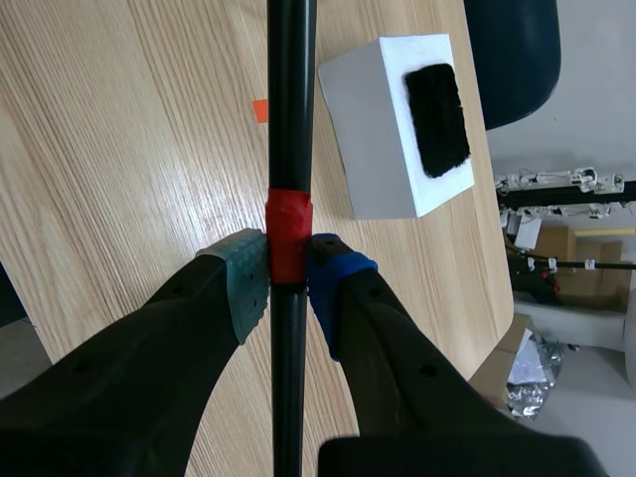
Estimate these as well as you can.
<question>The black rod at pixel (290, 99): less than 7 cm from camera? (yes/no)</question>
<answer>No</answer>
<question>What's the camera depth reading for the surface at (585, 299)?</question>
<answer>225.1 cm</answer>
<question>The surface at (40, 306) vs the surface at (615, 289), which is nearer the lens?</question>
<answer>The surface at (40, 306)</answer>
<question>What's the range from the camera to the surface at (71, 142)?</question>
<answer>24.0 cm</answer>
<question>Tell me which of the surface at (609, 219) and the surface at (288, 403) sits nearer to the lens.</question>
<answer>The surface at (288, 403)</answer>
<question>Give me the range from the camera to the surface at (530, 366).</question>
<answer>200.9 cm</answer>
